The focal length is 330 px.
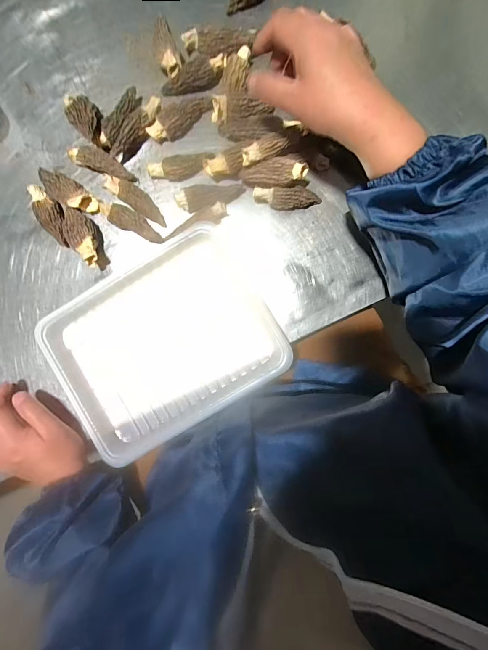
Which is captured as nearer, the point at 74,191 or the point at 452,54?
the point at 74,191

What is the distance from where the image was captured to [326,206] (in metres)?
0.416

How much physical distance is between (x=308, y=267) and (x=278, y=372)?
0.138 meters

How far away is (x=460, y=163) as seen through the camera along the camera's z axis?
24.6 centimetres

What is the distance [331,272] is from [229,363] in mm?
170

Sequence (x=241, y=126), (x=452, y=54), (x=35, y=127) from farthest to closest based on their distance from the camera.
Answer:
(x=452, y=54)
(x=35, y=127)
(x=241, y=126)

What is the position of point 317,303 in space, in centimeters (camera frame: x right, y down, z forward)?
(9.2, -2.7, 41.6)

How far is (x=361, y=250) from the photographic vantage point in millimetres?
412

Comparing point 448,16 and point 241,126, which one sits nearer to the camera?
point 241,126

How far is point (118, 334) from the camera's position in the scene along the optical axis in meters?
0.430

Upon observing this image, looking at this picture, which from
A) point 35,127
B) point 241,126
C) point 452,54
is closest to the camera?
point 241,126

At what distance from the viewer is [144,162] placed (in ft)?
1.401

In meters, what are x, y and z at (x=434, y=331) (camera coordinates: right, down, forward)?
(0.189, 0.006, 0.329)

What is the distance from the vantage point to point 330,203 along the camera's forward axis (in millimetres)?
417

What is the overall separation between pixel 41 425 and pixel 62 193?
27.8 centimetres

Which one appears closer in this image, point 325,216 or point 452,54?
point 325,216

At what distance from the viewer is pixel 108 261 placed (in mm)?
432

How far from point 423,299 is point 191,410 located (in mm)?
282

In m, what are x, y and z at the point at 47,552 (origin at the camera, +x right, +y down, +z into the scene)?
(-0.203, 0.235, 0.343)

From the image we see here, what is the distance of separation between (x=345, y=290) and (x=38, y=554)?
44.5 cm

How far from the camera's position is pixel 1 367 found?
43.1 cm

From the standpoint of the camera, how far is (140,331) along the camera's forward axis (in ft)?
1.414

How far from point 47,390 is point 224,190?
1.107ft
